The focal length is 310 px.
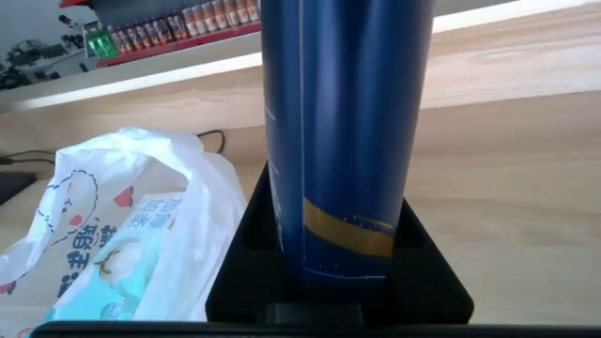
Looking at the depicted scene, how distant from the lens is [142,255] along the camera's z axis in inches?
12.27

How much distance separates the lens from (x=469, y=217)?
1.129 ft

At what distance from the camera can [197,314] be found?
0.27 metres

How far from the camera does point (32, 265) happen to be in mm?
329

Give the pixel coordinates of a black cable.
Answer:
(223,138)

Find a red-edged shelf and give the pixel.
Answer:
[190, 42]

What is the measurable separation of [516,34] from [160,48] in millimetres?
2211

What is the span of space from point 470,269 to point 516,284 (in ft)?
0.12

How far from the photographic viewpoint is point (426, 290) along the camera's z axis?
0.07 m

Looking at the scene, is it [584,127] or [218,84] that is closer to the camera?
[584,127]

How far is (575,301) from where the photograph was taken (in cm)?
25.2

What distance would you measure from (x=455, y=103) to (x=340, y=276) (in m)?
0.51

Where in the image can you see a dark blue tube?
(343,122)

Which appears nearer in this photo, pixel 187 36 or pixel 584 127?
pixel 584 127

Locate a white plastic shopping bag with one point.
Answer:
(112,178)

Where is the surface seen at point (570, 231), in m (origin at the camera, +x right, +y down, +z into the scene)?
(0.258, 0.060, 0.294)

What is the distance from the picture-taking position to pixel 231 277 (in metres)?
0.07

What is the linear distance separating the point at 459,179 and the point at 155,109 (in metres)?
0.61

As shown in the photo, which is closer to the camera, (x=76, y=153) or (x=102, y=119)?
(x=76, y=153)

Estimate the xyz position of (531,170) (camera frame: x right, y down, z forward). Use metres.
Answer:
(0.272, 0.002, 0.362)

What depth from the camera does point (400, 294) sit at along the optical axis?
0.223ft
